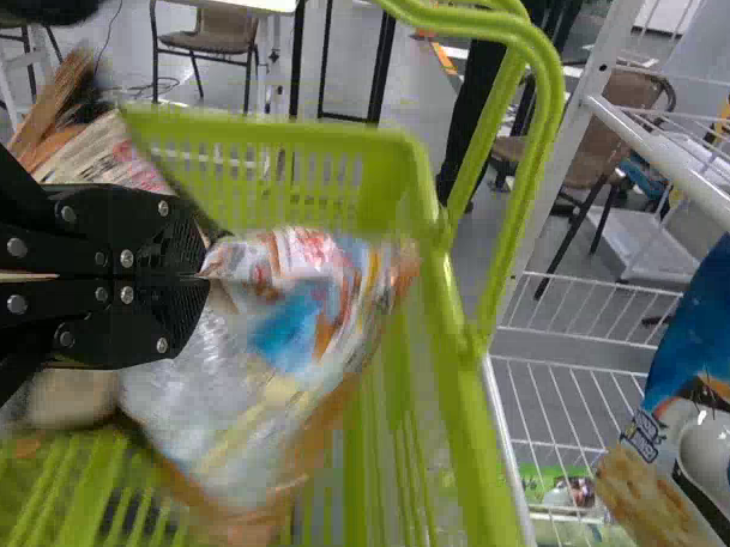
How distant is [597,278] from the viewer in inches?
76.62

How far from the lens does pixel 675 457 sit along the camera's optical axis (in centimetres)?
33.5

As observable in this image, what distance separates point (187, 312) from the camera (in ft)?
0.52

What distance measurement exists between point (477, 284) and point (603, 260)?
0.65 metres

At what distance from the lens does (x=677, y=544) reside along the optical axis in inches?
12.77

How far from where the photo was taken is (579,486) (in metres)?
0.63

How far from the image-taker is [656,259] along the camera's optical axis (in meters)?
1.96

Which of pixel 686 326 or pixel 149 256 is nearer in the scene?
pixel 149 256

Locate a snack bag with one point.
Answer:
(283, 335)

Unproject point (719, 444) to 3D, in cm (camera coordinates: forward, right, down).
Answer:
(31.5, 23.9, 11.6)

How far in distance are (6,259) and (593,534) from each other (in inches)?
26.24

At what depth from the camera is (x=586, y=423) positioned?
4.619 ft

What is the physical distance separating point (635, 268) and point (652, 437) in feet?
5.82

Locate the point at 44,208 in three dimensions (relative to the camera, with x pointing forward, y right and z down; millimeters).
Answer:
(106, -72, -15)

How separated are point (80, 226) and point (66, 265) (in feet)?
0.03

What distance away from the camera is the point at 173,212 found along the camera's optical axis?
150mm

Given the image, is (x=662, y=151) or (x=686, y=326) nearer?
(x=662, y=151)

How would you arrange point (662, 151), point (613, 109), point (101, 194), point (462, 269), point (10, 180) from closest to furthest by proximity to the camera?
1. point (10, 180)
2. point (101, 194)
3. point (662, 151)
4. point (613, 109)
5. point (462, 269)
